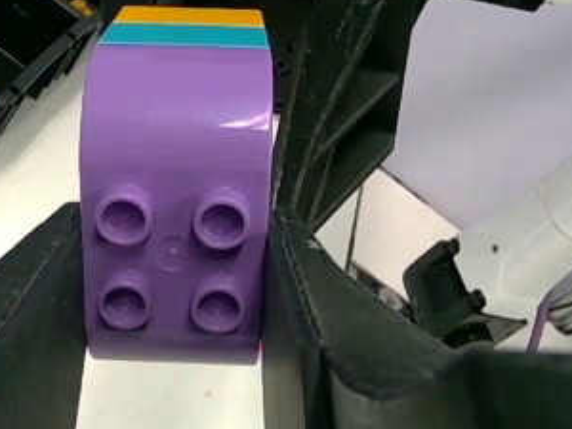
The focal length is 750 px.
Measure the width of the purple brick at (176, 117) from the image. Tell me briefly. Answer: 3.0 centimeters wide.
Give an estimate of the overall length of the purple brick at (176, 117). Tell me briefly. Answer: Estimated 5.5 centimeters.
Depth estimate for the purple brick at (176, 117), please. Tell me briefly. Answer: About 12.0 centimeters from the camera.
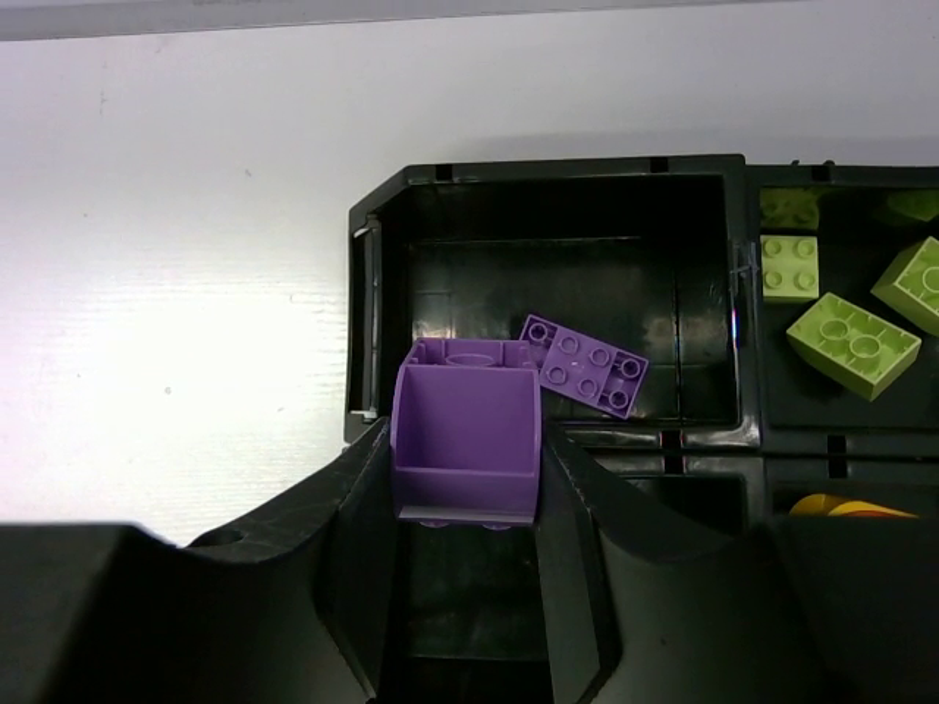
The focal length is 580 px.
Measure the width of the lime brick at (853, 345) from the image. Tell me briefly. Answer: 3.6 centimeters wide.
Depth estimate for the purple brick at (589, 370), please. Tell me briefly. Answer: About 28.1 centimeters from the camera.
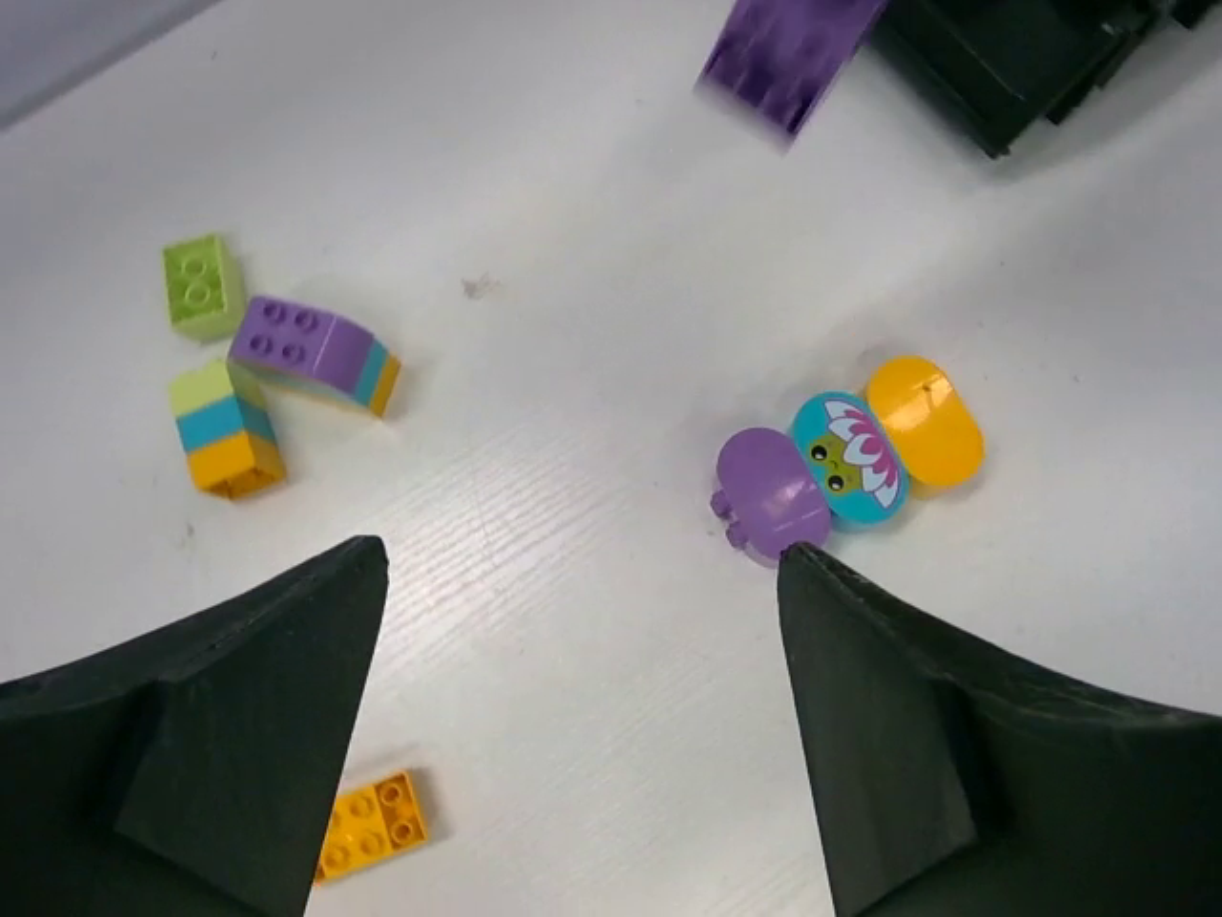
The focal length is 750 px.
Measure the width of the orange oval plastic brick at (930, 428) from the image. Tell me briefly. Answer: 3.7 centimeters wide.
Depth estimate for the orange oval plastic brick at (930, 428), please. Tell me briefly. Answer: About 33.0 centimeters from the camera.
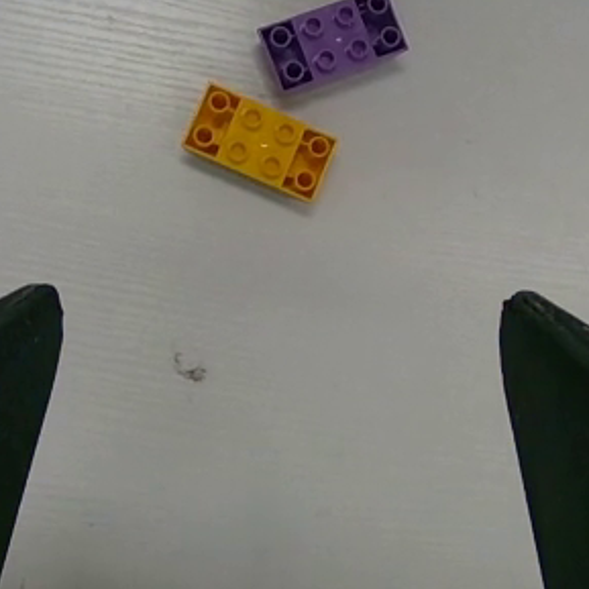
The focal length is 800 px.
Depth estimate for the purple brick at (333, 43), please. Tell me briefly. Answer: About 35.7 centimeters from the camera.
